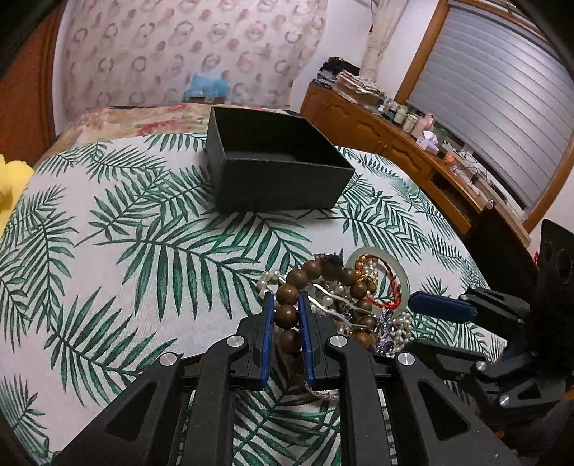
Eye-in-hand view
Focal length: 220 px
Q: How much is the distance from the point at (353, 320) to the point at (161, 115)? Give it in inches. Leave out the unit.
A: 50.9
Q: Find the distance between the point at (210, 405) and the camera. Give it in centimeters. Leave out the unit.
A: 4.7
